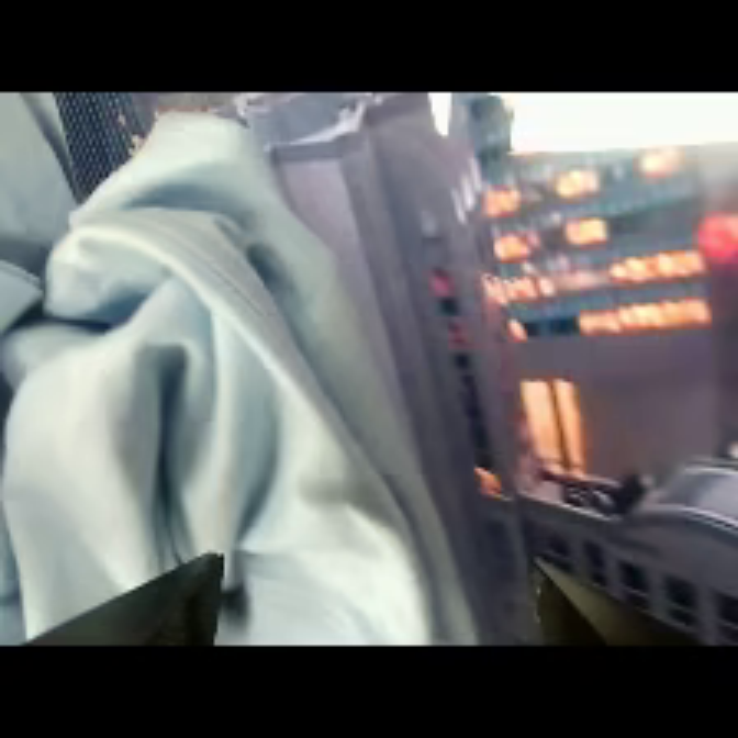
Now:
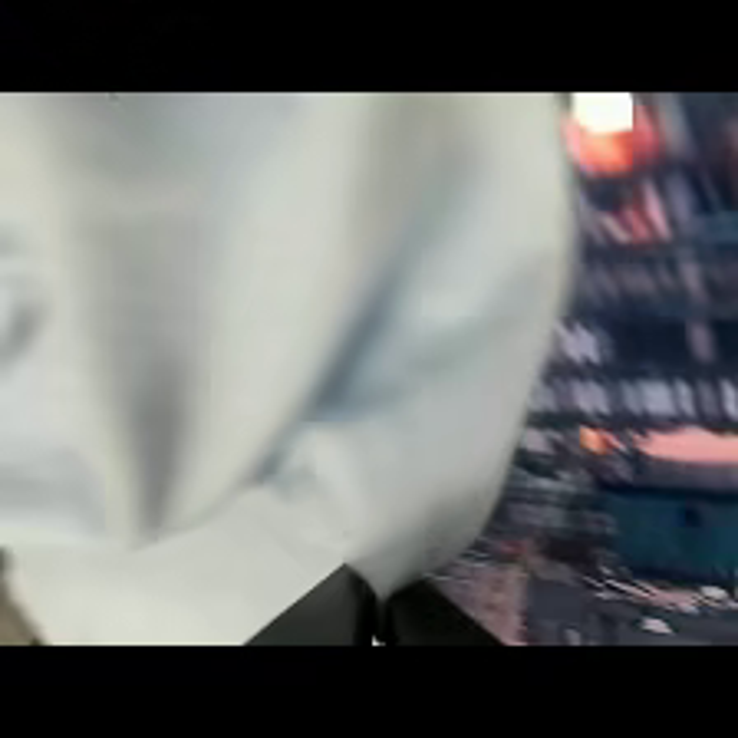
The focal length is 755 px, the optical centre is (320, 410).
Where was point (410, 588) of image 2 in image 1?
on the gripper
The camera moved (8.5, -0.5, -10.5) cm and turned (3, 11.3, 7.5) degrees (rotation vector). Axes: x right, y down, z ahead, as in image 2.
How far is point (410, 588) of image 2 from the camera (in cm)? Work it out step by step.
In image 1: it moves with the camera, so can't triangulate
Depth by eye ≈ 14.0 cm
